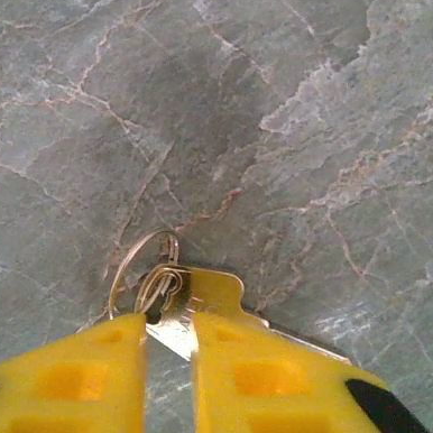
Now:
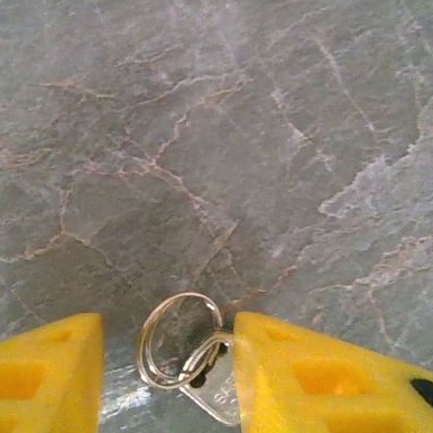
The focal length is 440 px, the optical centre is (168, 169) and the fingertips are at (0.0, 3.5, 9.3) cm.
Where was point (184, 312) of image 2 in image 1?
[127, 241]
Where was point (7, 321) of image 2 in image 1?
out of view
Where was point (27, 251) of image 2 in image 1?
out of view
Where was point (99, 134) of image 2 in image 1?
[23, 64]
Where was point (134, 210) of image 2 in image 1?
[64, 138]
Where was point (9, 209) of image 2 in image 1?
out of view
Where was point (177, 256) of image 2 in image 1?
[113, 183]
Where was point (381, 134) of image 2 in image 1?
[324, 36]
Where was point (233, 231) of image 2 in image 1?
[168, 154]
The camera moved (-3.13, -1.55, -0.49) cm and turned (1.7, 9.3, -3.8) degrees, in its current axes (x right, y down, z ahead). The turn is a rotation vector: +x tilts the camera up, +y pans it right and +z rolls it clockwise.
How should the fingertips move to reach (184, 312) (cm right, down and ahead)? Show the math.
Same point in image 1: (127, 241)
Lens distortion: small
Corrected for the turn = (127, 241) rotated by (-1.7, -9.3, 3.8) degrees = (47, 251)
Parallax in x = 47 - 184 = -137 px
Pixels from centre = 47 - 168 = -121 px
Depth = (focal length * move right - pixels from centre * move ahead) / parallax = (440 * (-3.13) - (-121) * (-0.49)) / (-137) = (-1377.2 - 59.29) / (-137) = -1436.49 / (-137) = 10.5 cm
Right of the camera = (x - centre x) * depth / focal length = (184 - 168) * 10.5 / 440 = 0.4 cm
Down from the camera = (y - centre y) * depth / focal length = (312 - 169) * 10.5 / 440 = 3.4 cm
From the fingertips = (right, down, depth) - fingertips = (0.4, 3.4, 10.5) - (0.0, 3.5, 9.3) = (0.4, -0.1, 1.2) cm
Would the fingertips close on that exact spot? maybe
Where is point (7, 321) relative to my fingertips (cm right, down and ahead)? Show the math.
Same point in image 1: out of view, so can't triangulate
Estimated depth ~ 10.0 cm
Right of the camera = (x - centre x) * depth / focal length = (7 - 168) * 10.0 / 440 = -3.7 cm
Down from the camera = (y - centre y) * depth / focal length = (321 - 169) * 10.0 / 440 = 3.5 cm
From the fingertips = (right, down, depth) - fingertips = (-3.7, 3.5, 10.0) - (0.0, 3.5, 9.3) = (-3.7, 0.0, 0.7) cm
Would the fingertips close on that exact spot? maybe
